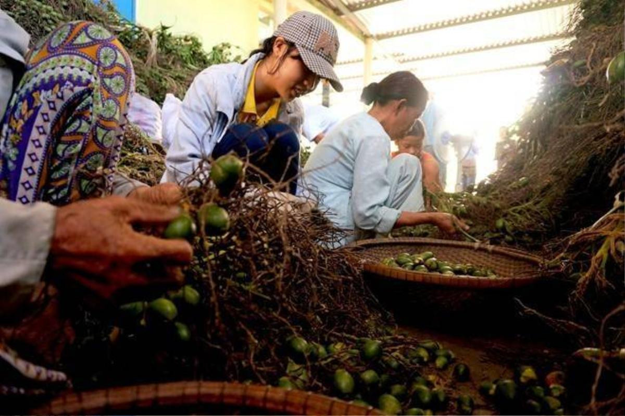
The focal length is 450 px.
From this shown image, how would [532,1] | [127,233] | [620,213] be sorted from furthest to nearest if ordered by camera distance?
[532,1]
[620,213]
[127,233]

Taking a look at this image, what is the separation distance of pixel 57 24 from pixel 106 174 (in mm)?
4102

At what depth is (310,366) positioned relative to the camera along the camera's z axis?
4.14ft

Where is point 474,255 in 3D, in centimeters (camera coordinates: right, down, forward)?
(96, 28, 268)

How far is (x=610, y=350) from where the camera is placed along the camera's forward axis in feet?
4.35

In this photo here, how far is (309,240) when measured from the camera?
4.76ft

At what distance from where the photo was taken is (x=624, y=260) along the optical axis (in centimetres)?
126

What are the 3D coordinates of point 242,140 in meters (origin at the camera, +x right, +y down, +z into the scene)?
(-0.19, -0.19, 1.25)

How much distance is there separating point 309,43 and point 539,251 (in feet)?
6.38

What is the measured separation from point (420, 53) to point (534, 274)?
26.3ft

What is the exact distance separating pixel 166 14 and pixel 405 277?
254 inches

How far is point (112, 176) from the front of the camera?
166 centimetres

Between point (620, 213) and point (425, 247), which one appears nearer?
point (620, 213)

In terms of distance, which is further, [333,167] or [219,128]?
[333,167]

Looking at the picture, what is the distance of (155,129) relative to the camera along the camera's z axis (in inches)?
157

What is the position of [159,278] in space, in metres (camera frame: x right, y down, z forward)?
(-0.28, 0.13, 0.82)

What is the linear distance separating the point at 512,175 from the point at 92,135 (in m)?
3.23

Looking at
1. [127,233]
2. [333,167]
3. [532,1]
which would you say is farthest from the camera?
[532,1]

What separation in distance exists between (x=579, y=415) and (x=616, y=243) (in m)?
0.52

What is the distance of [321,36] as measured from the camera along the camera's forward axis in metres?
2.31

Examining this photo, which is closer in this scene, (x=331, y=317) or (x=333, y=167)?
(x=331, y=317)

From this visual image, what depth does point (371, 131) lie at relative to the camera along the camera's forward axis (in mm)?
3020

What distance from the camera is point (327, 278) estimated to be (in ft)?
5.07
